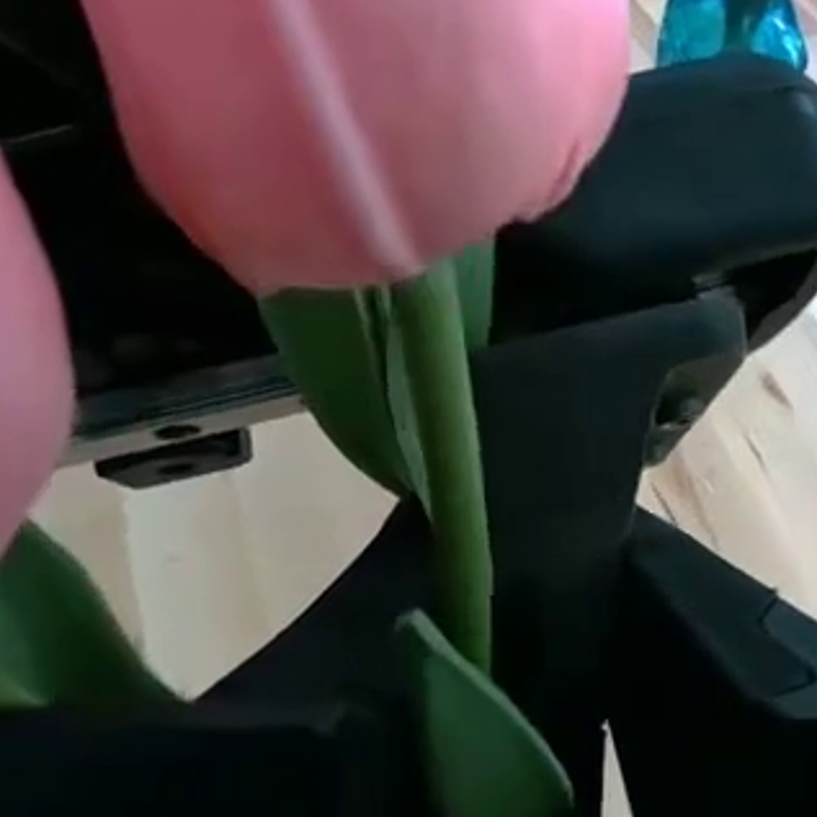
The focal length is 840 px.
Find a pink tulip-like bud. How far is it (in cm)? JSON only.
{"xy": [369, 78], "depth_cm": 4.9}
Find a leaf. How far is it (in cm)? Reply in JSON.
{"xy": [501, 784], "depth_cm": 7.7}
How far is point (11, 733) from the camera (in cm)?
3.4
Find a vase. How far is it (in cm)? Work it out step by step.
Position in the image: (730, 11)
Edge pixels: (667, 0), (791, 4)
Span in the image = sqrt((791 - 667)**2 + (4 - 0)**2) = 124 px
Real span ~ 6.3 cm
Distance from the camera = focal length * real span / span in the image = 840 * 6.3 / 124 = 42.7 cm
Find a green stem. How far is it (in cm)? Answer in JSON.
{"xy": [439, 411], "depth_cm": 7.5}
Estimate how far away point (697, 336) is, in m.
0.09
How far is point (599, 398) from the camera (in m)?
0.09
